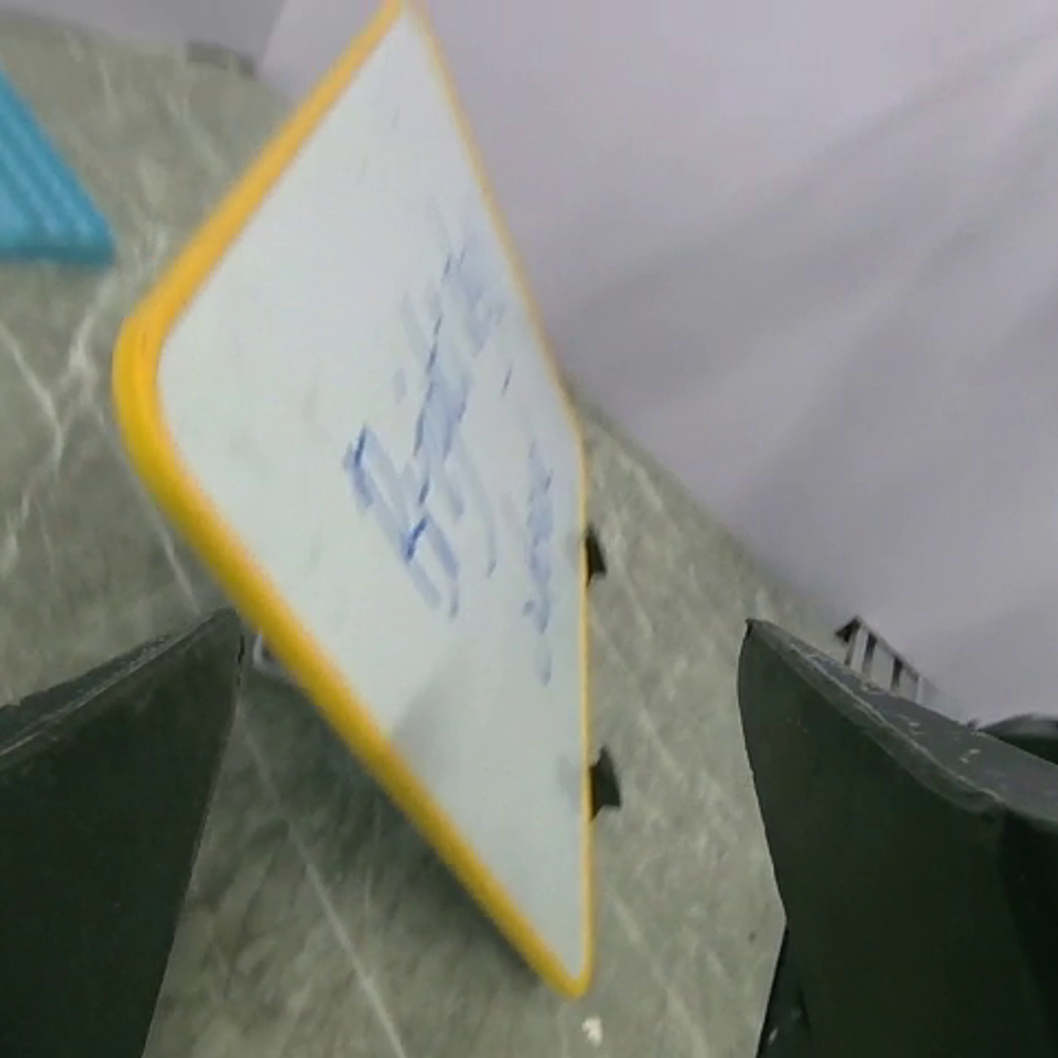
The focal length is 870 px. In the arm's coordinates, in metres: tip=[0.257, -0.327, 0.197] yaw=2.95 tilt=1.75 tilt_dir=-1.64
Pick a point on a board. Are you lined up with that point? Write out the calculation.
Board: at (342, 406)
Spot straight below the gripper: (143, 1019)
Gap right in the image ~ -0.031 m (as if seen from straight overhead; perspective puts the point's pixel right of the landing spot)
Gap up in the image ~ 0.092 m
Image right, in the arm's axes = (cos(yaw), sin(yaw)) = (cos(2.95), sin(2.95)) = (-0.982, 0.190)
Image up, in the arm's axes = (-sin(yaw), cos(yaw)) = (-0.190, -0.982)
Move = gap right * image right + gap up * image up = -0.031 * (-0.982, 0.190) + 0.092 * (-0.190, -0.982) = (0.013, -0.096) m
Target = tip + move = (0.257, -0.327) + (0.013, -0.096) = (0.270, -0.423) m
Distance to move = sqrt(0.013**2 + (-0.096)**2) = 0.097 m
Lined up (within 0.02 m)? 0.097 >= 0.02, so no
